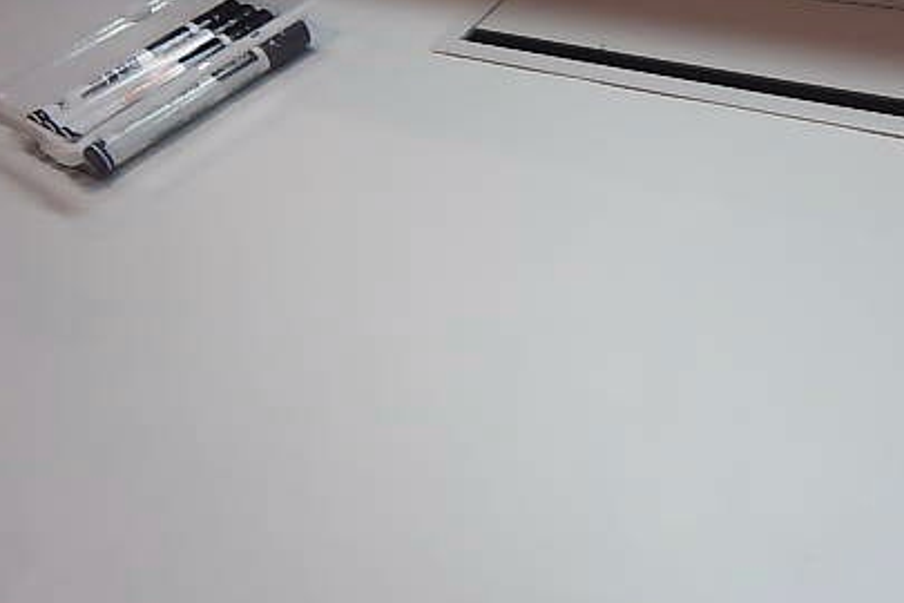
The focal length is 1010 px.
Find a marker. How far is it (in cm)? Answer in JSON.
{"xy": [264, 59], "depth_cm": 57.8}
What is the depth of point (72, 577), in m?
0.353
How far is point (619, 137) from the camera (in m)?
0.498
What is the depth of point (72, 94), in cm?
56.8
